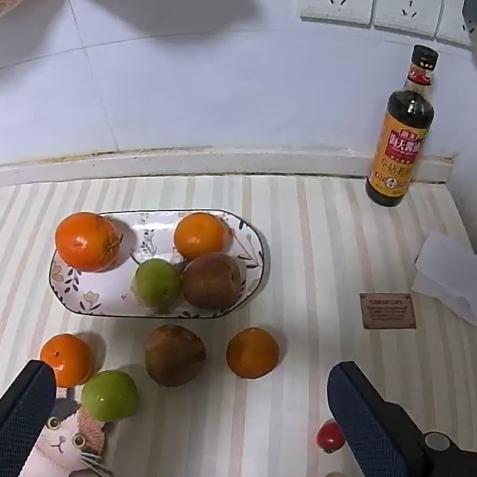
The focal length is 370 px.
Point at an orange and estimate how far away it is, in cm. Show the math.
Pixel: (200, 234)
Edge pixels: (174, 241), (226, 227)
Apparent size = √((226 − 174)² + (241 − 227)²) = 54 px
Actual size ≈ 6.4 cm
Distance = focal length × actual size / apparent size = 370 × 6.4 / 54 = 43.9 cm
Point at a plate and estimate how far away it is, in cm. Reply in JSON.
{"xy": [105, 292], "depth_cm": 45.1}
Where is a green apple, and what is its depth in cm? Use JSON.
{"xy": [109, 397], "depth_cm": 34.1}
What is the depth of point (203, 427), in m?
0.358
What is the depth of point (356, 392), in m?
0.090
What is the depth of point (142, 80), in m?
0.429
